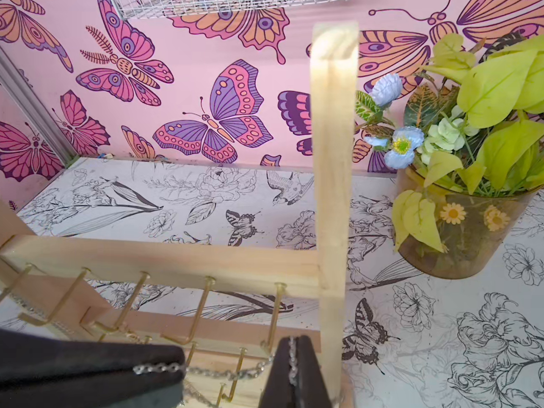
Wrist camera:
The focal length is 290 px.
Q: lateral offset of the light-wood stand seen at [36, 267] from the end effector's fingertips. (Unit: centimeters) Answer in JSON. Positive means right.
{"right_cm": -16.2}
The light-wood stand is how far from the camera, in centimeters? Answer in JSON.
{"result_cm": 17.8}
